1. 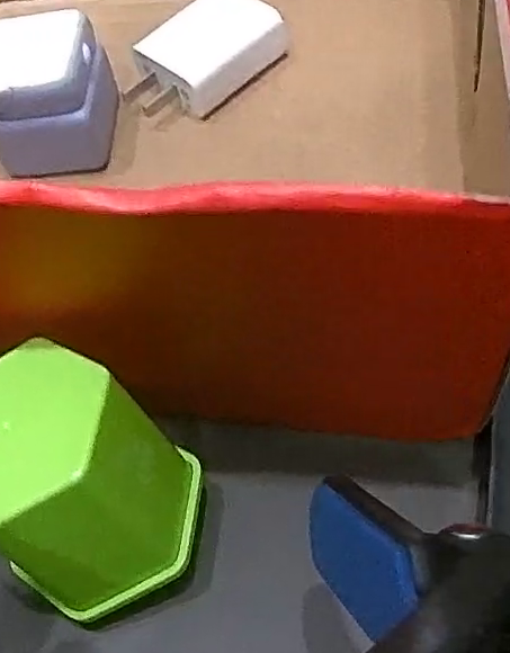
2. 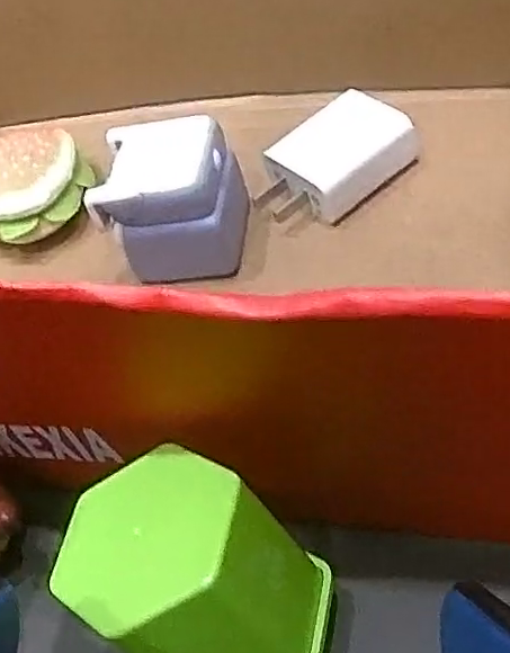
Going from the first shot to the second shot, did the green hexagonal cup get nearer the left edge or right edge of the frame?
right edge
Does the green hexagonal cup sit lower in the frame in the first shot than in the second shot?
no
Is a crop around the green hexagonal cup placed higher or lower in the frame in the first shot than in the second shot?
higher
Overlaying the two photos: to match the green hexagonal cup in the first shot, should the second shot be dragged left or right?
left
